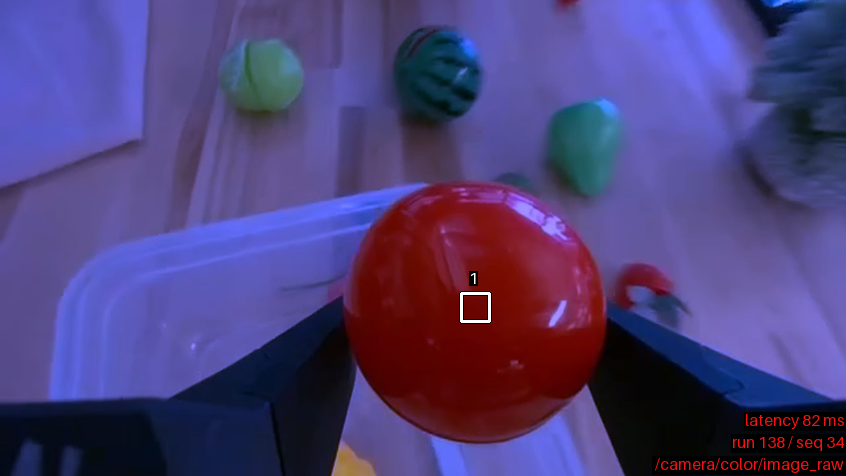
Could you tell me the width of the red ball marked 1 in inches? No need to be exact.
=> Roughly 2 inches.
